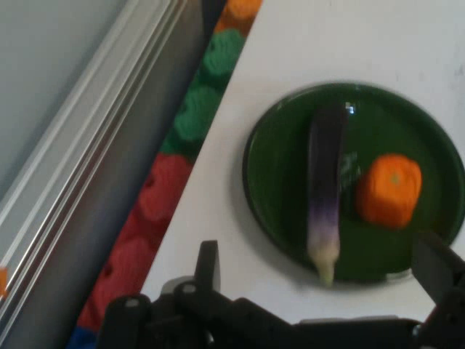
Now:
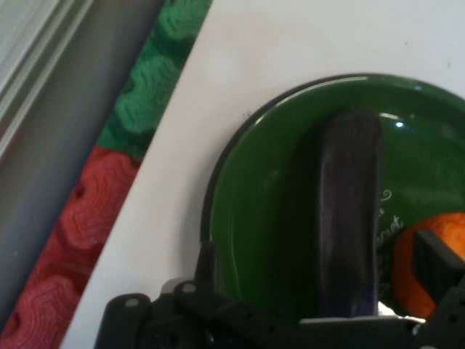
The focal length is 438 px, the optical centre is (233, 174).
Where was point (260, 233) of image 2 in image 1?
[275, 178]
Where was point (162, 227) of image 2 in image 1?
[215, 176]
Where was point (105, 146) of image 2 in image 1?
[166, 152]
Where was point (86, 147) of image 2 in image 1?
[150, 157]
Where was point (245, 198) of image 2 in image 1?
[265, 157]
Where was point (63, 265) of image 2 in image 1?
[140, 232]
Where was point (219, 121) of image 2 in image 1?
[248, 115]
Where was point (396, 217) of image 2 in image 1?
[359, 167]
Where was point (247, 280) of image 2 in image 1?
[267, 203]
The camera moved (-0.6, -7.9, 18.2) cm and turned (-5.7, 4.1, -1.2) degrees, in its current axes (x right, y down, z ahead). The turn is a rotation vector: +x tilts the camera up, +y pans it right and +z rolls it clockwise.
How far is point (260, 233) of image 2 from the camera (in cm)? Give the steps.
Same point in image 1: (275, 178)
Lens distortion: small
Corrected for the turn = (275, 178) rotated by (5.7, -4.1, 1.2) degrees = (244, 135)
Parallax in y = 135 - 233 = -98 px
Pixels from centre = 135 - 174 = -39 px
Depth = (focal length * move down - pixels from centre * move ahead) / parallax = (438 * (-7.9) - (-39) * 18.2) / (-98) = (-3460.2 - (-709.8)) / (-98) = -2750.4 / (-98) = 28.1 cm
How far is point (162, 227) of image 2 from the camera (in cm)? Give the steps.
Same point in image 1: (215, 176)
Lens distortion: small
Corrected for the turn = (215, 176) rotated by (5.7, -4.1, 1.2) degrees = (184, 131)
Parallax in y = 131 - 227 = -96 px
Pixels from centre = 131 - 174 = -43 px
Depth = (focal length * move down - pixels from centre * move ahead) / parallax = (438 * (-7.9) - (-43) * 18.2) / (-96) = (-3460.2 - (-782.6)) / (-96) = -2677.6 / (-96) = 27.9 cm
